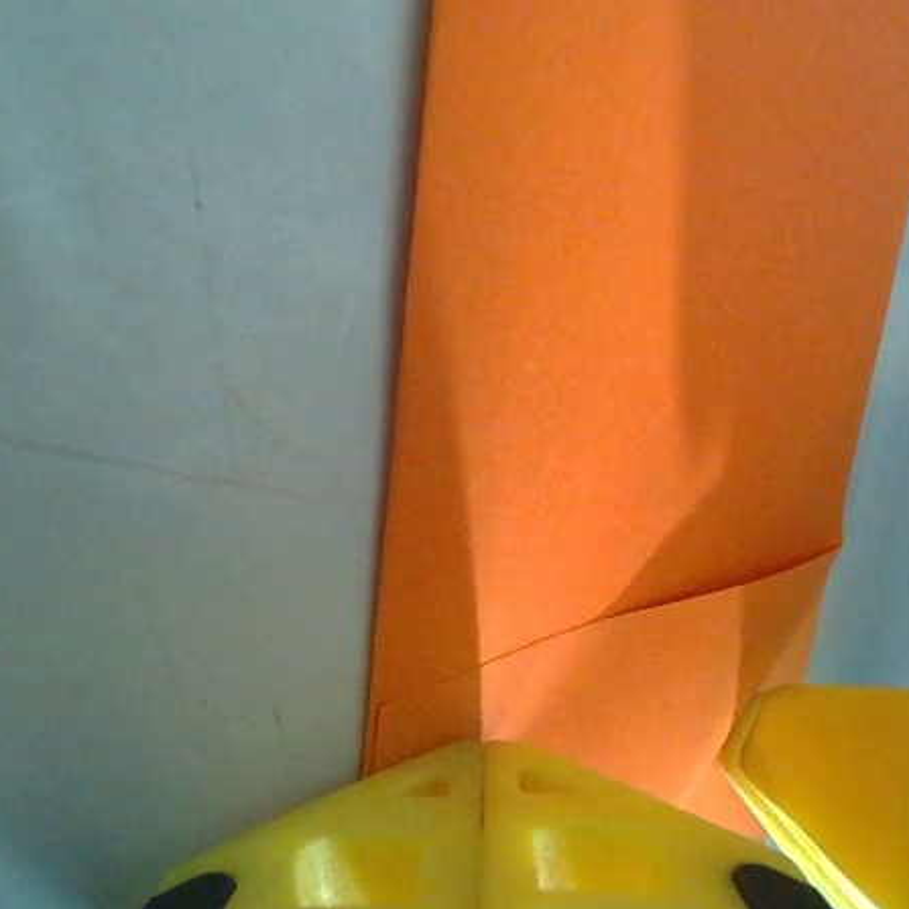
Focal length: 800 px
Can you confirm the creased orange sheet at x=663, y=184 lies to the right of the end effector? Yep.
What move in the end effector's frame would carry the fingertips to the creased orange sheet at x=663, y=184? Right 20 mm, up 64 mm and forward 24 mm.
